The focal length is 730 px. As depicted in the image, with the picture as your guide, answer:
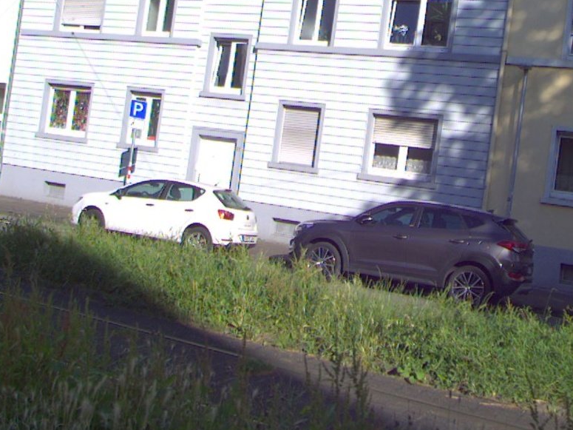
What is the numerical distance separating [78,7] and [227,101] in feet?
19.4

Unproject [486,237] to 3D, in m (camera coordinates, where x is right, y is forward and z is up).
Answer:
(3.31, 11.87, -0.37)

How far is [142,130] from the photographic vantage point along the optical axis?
1790 cm

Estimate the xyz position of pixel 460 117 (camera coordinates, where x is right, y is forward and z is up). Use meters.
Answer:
(4.01, 16.37, 2.15)

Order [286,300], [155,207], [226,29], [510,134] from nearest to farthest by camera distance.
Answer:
[286,300], [155,207], [510,134], [226,29]

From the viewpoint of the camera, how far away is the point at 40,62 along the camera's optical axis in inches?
868

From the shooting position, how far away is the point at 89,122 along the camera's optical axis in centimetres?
2108

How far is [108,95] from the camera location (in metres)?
20.9

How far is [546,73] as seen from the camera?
1558cm

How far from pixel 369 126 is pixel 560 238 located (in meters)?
5.07

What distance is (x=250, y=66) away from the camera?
19007 mm

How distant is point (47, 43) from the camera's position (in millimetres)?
21913

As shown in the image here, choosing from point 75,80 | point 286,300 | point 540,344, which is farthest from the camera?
point 75,80

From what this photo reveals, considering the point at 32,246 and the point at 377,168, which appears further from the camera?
the point at 377,168

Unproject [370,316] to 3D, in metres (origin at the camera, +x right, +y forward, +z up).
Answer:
(0.86, 7.38, -0.98)

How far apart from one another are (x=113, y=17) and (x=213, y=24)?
328 centimetres

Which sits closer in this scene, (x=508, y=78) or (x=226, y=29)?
(x=508, y=78)

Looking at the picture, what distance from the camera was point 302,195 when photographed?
18.1 meters

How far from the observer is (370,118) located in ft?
57.1

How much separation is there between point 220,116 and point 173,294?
1170 centimetres

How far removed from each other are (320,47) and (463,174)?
15.5ft

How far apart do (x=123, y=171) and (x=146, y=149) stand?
951mm

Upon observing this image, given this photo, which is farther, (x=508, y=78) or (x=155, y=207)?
(x=508, y=78)
